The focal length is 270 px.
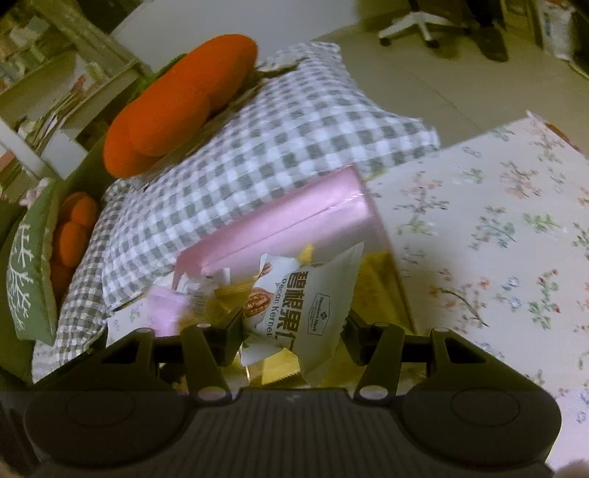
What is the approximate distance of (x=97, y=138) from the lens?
132.3cm

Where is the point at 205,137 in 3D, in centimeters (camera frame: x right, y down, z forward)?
(-14.8, -19.4, 42.7)

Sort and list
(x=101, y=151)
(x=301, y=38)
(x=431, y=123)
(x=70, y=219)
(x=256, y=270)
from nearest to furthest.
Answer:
(x=256, y=270), (x=70, y=219), (x=101, y=151), (x=431, y=123), (x=301, y=38)

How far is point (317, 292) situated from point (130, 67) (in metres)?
2.100

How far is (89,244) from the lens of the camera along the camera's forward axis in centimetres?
54.5

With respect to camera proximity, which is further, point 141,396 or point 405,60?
point 405,60

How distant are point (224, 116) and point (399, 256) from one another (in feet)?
1.189

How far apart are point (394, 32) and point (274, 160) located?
5.011 ft

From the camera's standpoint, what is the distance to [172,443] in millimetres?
38

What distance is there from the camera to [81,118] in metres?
0.935

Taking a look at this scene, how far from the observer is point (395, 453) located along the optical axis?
0.037 metres

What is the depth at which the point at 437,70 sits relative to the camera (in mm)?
875

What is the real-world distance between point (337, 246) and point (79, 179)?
0.798 metres

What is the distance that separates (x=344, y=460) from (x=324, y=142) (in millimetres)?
307

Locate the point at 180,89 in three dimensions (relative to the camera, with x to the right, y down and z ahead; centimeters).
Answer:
(-16.6, -23.9, 33.3)

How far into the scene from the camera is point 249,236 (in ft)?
1.096

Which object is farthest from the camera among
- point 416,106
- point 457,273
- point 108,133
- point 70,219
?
point 416,106

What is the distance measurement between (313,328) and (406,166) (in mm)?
249

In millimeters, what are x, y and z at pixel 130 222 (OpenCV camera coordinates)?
(-284, -49, 420)

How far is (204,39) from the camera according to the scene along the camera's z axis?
1447mm

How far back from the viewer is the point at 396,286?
7.17 inches

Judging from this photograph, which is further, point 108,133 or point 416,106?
point 416,106

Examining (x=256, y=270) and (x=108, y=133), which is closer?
(x=256, y=270)
